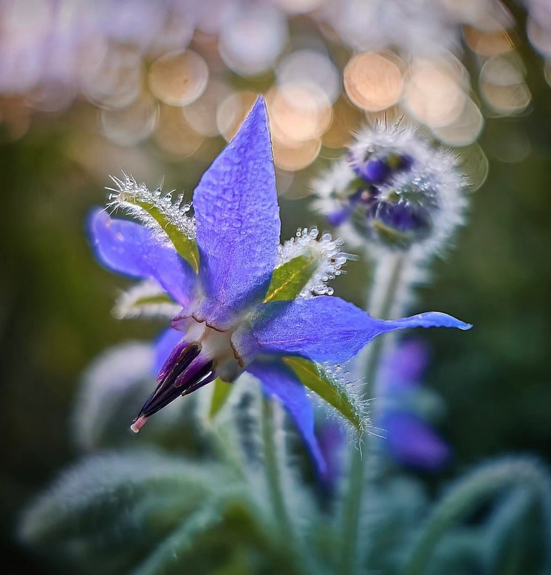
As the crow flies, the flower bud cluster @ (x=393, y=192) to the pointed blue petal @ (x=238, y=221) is 1.1 centimetres.
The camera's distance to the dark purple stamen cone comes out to 6.5 centimetres.
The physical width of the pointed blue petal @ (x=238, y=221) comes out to 0.5 centimetres.
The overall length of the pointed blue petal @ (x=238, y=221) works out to 1.3 centimetres.
